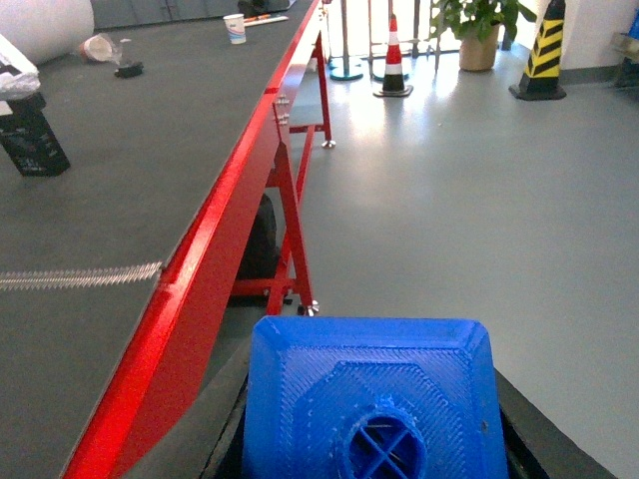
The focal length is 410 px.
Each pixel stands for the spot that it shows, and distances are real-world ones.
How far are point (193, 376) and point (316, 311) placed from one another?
42.59 inches

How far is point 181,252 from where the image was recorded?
47.9 centimetres

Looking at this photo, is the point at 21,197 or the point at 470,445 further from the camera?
the point at 21,197

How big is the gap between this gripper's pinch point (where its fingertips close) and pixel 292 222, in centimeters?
112.6

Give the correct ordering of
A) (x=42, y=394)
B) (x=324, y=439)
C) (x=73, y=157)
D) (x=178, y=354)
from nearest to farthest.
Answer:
(x=324, y=439) < (x=42, y=394) < (x=178, y=354) < (x=73, y=157)

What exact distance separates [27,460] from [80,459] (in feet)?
0.123

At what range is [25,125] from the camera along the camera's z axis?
0.623 meters

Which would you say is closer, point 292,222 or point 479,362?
point 479,362

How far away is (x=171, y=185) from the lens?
608 millimetres

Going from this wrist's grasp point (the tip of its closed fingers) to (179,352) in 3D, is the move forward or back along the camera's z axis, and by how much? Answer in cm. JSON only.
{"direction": "forward", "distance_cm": 29.7}

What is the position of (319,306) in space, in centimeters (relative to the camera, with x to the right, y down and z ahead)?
(-3.2, 21.6, 151.8)

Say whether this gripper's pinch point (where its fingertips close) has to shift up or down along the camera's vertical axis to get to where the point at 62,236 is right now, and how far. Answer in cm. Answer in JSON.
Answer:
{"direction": "up", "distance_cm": 4.0}

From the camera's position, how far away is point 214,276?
50.2cm

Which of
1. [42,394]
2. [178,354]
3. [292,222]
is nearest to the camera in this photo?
[42,394]

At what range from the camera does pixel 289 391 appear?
0.208ft

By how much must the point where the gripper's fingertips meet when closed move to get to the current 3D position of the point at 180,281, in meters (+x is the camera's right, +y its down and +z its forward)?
(-0.170, 0.013, 0.337)

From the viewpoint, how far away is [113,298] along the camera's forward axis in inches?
16.40

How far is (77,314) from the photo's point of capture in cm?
40.4

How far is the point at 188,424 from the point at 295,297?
4.936 feet

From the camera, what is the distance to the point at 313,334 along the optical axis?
68 mm

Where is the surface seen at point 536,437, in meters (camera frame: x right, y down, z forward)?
(0.033, 0.030, 0.064)

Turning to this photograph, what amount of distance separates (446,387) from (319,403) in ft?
0.066

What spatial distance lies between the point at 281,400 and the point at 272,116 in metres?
0.910

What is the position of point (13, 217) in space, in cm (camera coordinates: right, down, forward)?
(-45.2, -4.7, 57.5)

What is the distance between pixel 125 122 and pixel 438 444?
0.960 meters

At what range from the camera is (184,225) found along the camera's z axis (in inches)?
20.29

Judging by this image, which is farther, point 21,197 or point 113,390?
point 21,197
